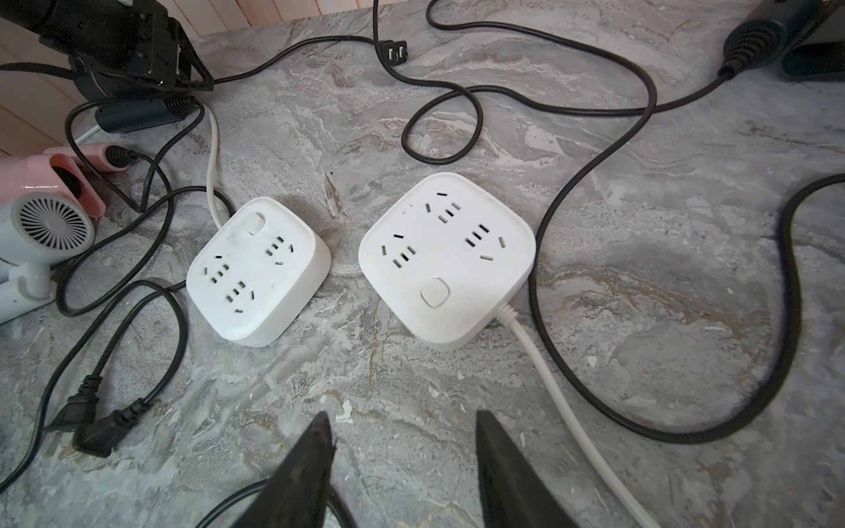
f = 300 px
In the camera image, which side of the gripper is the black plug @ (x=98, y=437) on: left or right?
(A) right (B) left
(B)
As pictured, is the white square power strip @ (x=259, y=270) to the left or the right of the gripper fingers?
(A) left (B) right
(A)
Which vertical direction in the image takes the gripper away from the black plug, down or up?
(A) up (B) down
(A)
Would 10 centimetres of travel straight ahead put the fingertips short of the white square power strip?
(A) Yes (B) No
(A)
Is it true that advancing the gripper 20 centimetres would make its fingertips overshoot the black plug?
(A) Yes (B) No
(A)
